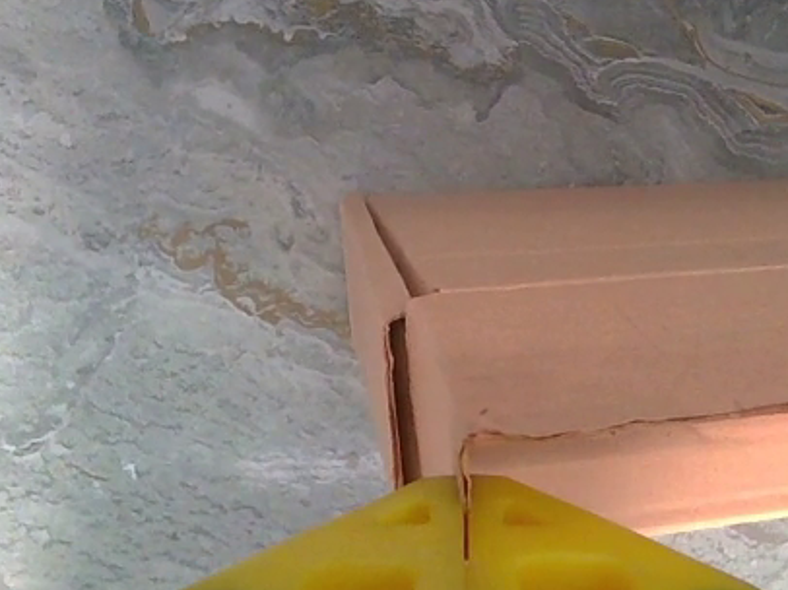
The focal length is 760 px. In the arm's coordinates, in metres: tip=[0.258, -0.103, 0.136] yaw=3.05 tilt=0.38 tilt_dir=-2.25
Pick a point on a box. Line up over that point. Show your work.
Box: at (622, 410)
Where the gripper would land: (375, 324)
Gap right in the picture: about 0.019 m
Gap up in the picture: about 0.014 m (measured parallel to the ground, though from here the point appears below the landing spot)
Picture right, in the arm's axes = (cos(yaw), sin(yaw)) = (cos(3.05), sin(3.05)) = (-0.996, 0.091)
Picture up, in the arm's axes = (-sin(yaw), cos(yaw)) = (-0.091, -0.996)
Move = gap right * picture right + gap up * picture up = 0.019 * (-0.996, 0.091) + 0.014 * (-0.091, -0.996) = (-0.020, -0.012) m
New position = tip + move = (0.258, -0.103) + (-0.020, -0.012) = (0.238, -0.115) m
Length of the move = sqrt((-0.020)^2 + (-0.012)^2) = 0.023 m
Lined up to begin with (within 0.02 m)? 0.023 >= 0.02, so no
